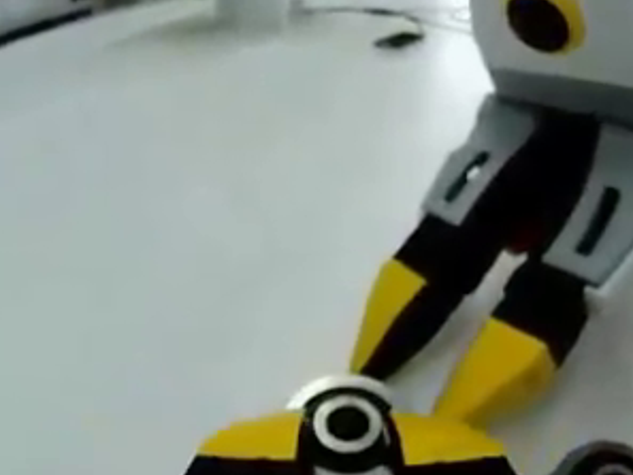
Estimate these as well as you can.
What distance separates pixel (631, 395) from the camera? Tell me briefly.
Around 0.142 metres.
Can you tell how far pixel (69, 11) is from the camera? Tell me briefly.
I'd say 1.976 metres.
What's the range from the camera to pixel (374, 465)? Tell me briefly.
0.118 metres or so.
